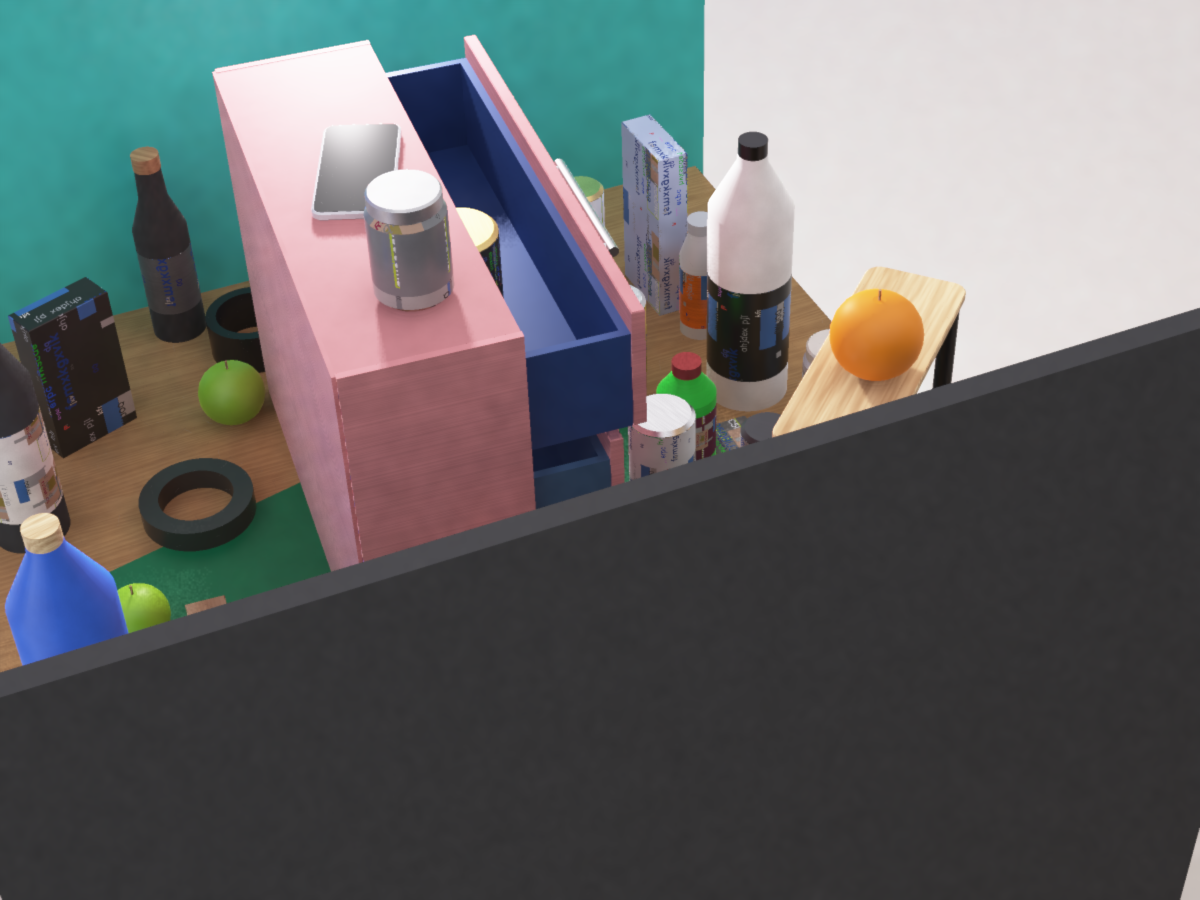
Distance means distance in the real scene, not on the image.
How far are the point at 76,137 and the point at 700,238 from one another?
0.683 m

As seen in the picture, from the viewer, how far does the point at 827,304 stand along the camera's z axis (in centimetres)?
349.9

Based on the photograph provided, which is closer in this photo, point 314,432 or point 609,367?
point 609,367

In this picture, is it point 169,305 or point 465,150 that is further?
point 169,305

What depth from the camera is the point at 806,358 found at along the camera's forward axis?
2.027m

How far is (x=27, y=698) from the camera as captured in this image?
1.130 metres

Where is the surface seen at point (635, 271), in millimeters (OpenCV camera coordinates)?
(41, -206, 2253)

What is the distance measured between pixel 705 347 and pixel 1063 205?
1.758 m

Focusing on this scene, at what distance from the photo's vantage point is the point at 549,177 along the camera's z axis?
1739 millimetres

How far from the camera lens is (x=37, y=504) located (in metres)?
1.920

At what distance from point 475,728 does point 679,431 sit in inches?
24.94

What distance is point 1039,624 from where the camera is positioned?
1.491 metres

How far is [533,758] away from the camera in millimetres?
1346

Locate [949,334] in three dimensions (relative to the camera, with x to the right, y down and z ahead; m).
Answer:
(0.318, -0.105, 1.775)

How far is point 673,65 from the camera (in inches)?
92.85

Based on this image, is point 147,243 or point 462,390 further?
point 147,243

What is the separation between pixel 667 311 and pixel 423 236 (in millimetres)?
732

